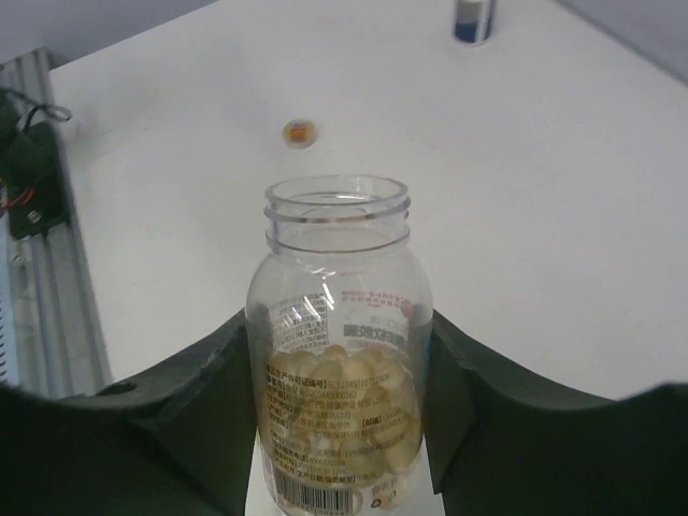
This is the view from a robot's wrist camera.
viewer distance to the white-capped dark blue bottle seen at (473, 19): 0.530 metres.
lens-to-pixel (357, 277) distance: 0.102 metres.
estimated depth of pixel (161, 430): 0.061 metres.
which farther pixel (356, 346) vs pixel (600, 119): Pixel (600, 119).
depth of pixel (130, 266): 0.461 metres.
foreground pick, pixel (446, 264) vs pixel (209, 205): Pixel (446, 264).
